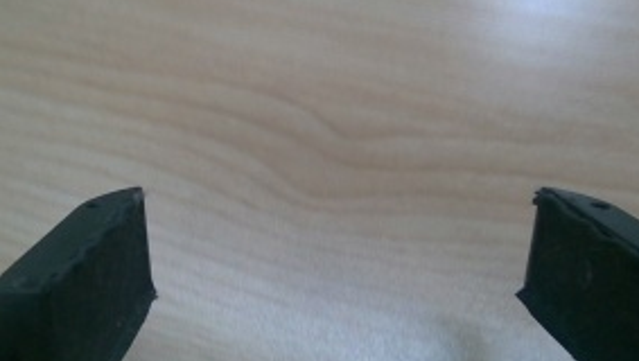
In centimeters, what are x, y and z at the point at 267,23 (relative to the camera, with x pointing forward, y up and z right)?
(19.9, 6.4, -2.1)

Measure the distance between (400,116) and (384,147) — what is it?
0.015 metres

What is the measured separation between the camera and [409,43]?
188 mm

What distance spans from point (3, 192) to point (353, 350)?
0.122 m

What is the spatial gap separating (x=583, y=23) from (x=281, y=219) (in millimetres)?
141

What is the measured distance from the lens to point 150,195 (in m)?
0.152

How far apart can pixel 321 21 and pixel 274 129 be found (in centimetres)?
6.0

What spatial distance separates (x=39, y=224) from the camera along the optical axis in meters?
0.146

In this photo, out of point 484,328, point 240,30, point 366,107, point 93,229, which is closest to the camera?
point 93,229

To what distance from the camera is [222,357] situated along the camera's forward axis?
122mm

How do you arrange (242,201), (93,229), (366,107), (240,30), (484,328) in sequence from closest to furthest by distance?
1. (93,229)
2. (484,328)
3. (242,201)
4. (366,107)
5. (240,30)

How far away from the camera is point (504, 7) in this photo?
0.199m

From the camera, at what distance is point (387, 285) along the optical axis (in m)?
0.132

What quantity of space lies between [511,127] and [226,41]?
111mm

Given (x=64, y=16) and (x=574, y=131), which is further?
(x=64, y=16)

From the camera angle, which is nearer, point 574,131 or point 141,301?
point 141,301

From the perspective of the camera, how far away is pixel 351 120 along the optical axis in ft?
0.546

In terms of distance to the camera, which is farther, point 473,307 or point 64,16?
point 64,16

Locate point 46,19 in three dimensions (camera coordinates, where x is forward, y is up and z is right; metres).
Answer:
(0.206, 0.070, -0.118)

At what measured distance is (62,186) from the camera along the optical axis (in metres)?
0.155

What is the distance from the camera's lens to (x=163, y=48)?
193mm

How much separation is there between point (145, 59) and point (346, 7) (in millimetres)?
84

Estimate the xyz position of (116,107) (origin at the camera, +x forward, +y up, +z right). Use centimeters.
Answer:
(17.5, 2.7, -7.4)
